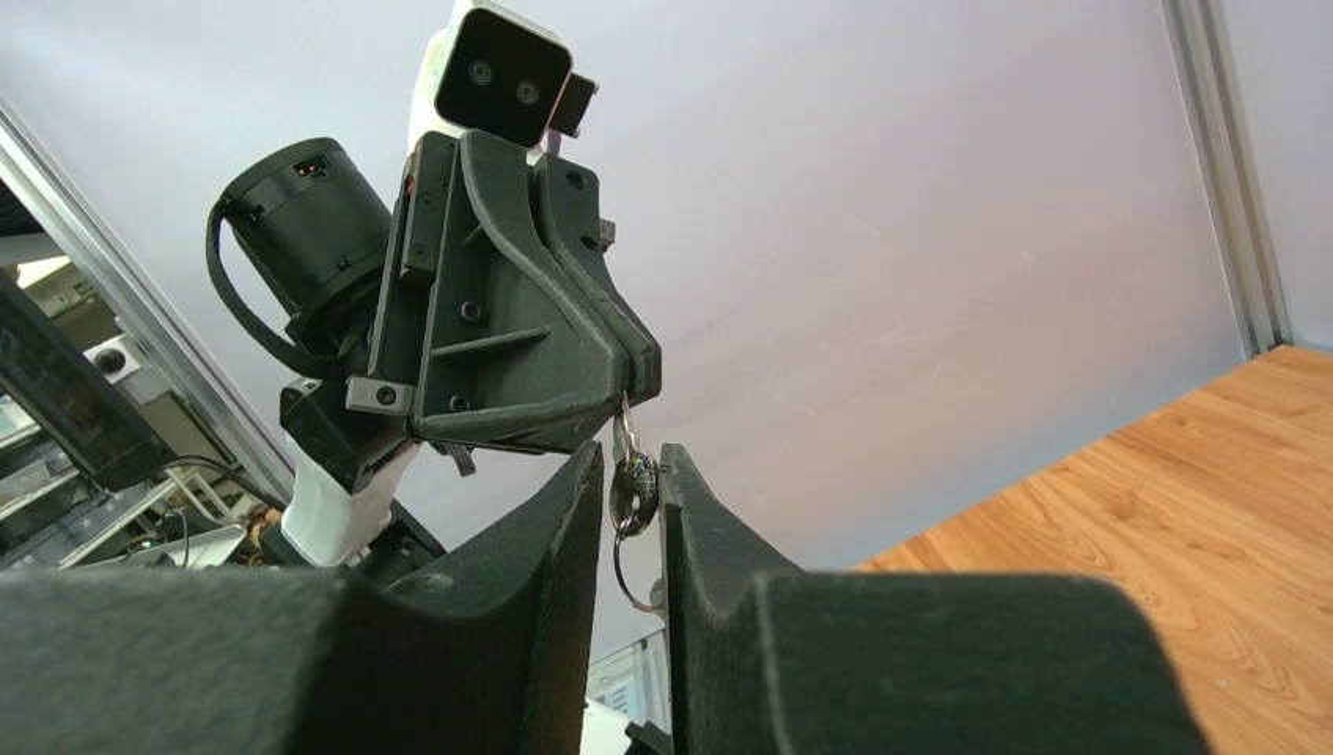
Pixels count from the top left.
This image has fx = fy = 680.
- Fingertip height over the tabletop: 45 centimeters
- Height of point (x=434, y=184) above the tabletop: 53 centimeters
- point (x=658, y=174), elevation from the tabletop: 47 centimeters
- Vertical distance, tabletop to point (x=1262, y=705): 0 centimeters
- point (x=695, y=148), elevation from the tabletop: 48 centimeters
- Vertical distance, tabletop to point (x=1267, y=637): 0 centimeters
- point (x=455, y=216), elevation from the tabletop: 52 centimeters
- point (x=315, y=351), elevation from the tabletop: 50 centimeters
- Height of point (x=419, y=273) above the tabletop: 51 centimeters
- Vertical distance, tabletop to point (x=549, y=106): 54 centimeters
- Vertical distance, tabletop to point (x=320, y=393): 48 centimeters
